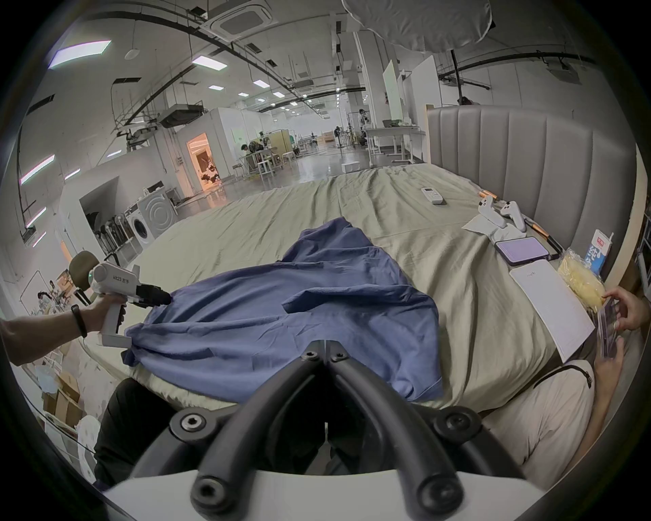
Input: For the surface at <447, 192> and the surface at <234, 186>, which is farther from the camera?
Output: the surface at <234, 186>
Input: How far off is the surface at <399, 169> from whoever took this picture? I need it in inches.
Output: 37.4 inches
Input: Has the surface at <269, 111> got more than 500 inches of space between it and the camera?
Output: nope
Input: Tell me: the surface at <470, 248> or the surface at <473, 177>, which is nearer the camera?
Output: the surface at <470, 248>
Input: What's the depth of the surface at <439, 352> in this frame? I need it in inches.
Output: 8.2 inches
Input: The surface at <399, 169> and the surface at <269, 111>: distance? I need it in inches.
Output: 307.6 inches
